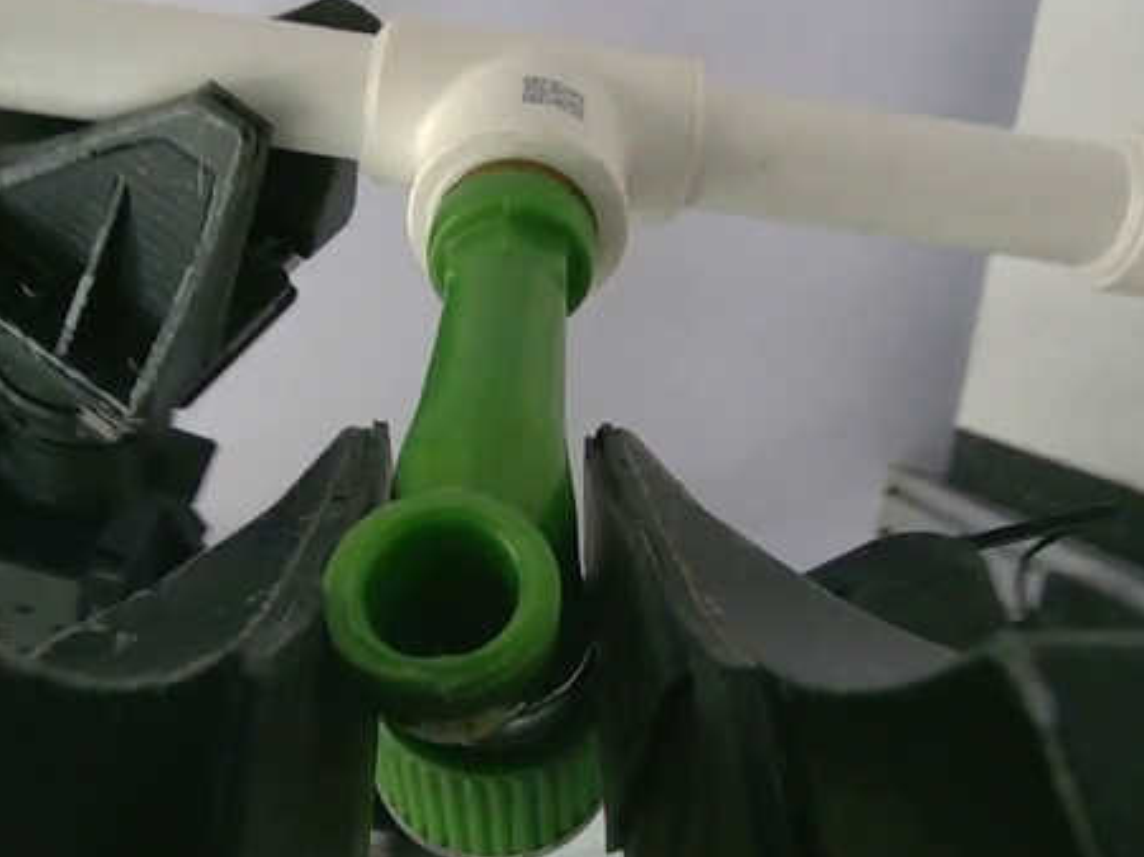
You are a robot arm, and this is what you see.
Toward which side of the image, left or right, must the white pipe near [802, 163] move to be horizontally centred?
Left
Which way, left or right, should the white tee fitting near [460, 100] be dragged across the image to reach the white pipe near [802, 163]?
Right
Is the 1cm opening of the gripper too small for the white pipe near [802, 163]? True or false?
True
